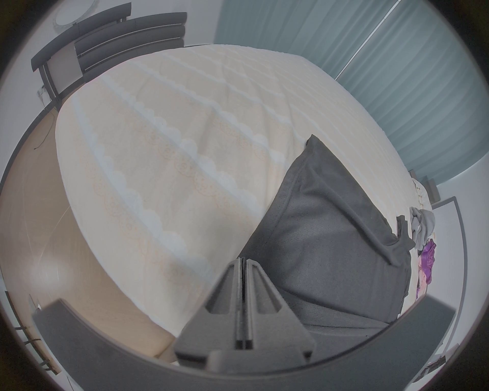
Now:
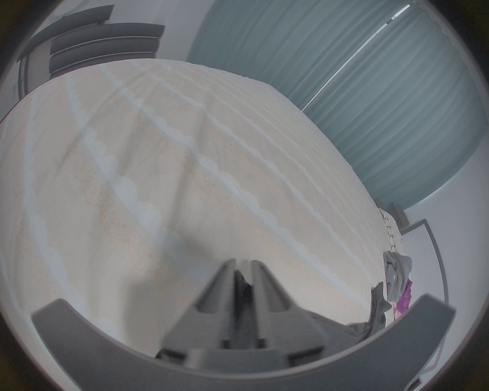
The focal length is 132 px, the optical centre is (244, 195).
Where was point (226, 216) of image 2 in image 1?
[307, 126]
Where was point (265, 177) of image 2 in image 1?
[318, 117]
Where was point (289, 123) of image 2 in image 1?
[325, 91]
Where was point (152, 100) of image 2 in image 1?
[249, 74]
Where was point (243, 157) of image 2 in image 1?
[306, 107]
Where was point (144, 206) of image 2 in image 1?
[278, 115]
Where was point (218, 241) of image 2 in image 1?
[307, 133]
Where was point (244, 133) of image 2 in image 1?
[302, 95]
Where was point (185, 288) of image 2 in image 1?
[300, 143]
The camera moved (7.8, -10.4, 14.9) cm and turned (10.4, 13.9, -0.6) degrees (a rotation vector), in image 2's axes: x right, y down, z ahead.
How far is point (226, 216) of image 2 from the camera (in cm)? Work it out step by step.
Same point in image 1: (307, 126)
Lens distortion: too large to triangulate
Estimated depth ≈ 11.2 cm
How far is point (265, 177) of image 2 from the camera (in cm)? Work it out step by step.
Same point in image 1: (318, 117)
Lens distortion: too large to triangulate
Estimated depth ≈ 16.5 cm
